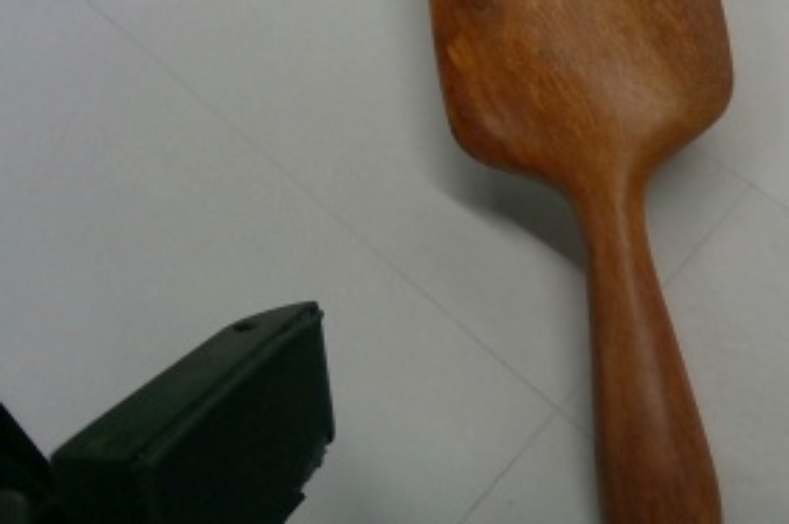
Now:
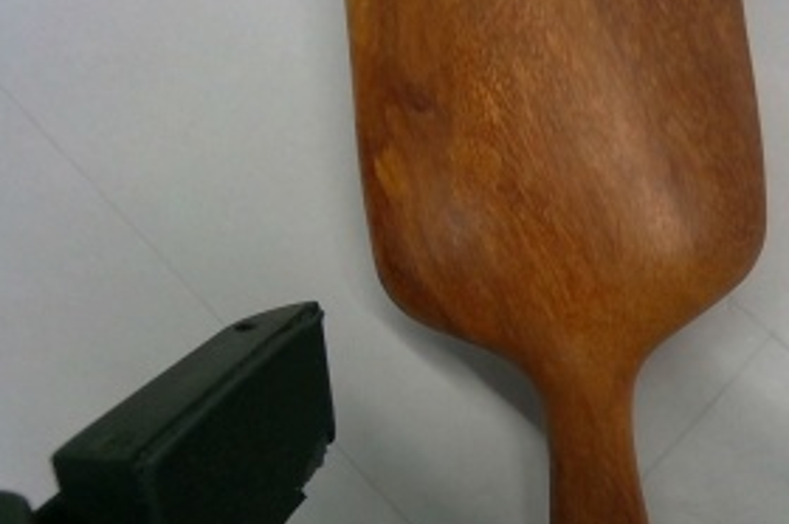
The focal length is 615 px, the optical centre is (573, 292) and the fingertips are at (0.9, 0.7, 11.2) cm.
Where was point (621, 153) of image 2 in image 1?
[624, 24]
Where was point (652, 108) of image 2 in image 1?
out of view
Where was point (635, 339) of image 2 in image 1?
[643, 153]
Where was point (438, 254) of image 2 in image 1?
[497, 104]
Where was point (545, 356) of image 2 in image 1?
[578, 167]
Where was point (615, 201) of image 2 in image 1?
[622, 55]
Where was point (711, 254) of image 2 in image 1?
[693, 92]
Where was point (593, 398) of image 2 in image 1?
[614, 195]
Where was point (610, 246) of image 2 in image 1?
[620, 86]
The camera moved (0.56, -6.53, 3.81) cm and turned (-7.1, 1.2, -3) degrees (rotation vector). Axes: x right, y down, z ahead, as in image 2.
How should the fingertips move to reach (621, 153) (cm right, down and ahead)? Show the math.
Match in image 1: (624, 24)
Lens distortion: small
Corrected for the turn = (624, 24) rotated by (7.1, -1.2, 3) degrees = (631, -69)
Disparity in y = -69 - 153 = -222 px
Pixels from centre = -69 - 292 = -361 px
Depth = (focal length × move down - pixels from centre × move ahead) / disparity = (615 × (-6.53) - (-361) × 3.81) / (-222) = (-4015.95 - (-1375.41)) / (-222) = -2640.54 / (-222) = 11.9 cm
Right of the camera = (x - centre x) × depth / focal length = (621 - 573) × 11.9 / 615 = 0.9 cm
Down from the camera = (y - centre y) × depth / focal length = (153 - 292) × 11.9 / 615 = -2.7 cm
Offset = (right, down, depth) - fingertips = (0.9, -2.7, 11.9) - (0.9, 0.7, 11.2) = (0.0, -3.4, 0.7) cm
Between the fingers? no
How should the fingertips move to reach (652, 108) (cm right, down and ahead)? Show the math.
Match in image 1: out of view, so can't triangulate
Depth ≈ 11.9 cm
Right of the camera = (x - centre x) × depth / focal length = (652 - 573) × 11.9 / 615 = 1.5 cm
Down from the camera = (y - centre y) × depth / focal length = (108 - 292) × 11.9 / 615 = -3.6 cm
Offset = (right, down, depth) - fingertips = (1.5, -3.6, 11.9) - (0.9, 0.7, 11.2) = (0.6, -4.3, 0.7) cm
Between the fingers? no
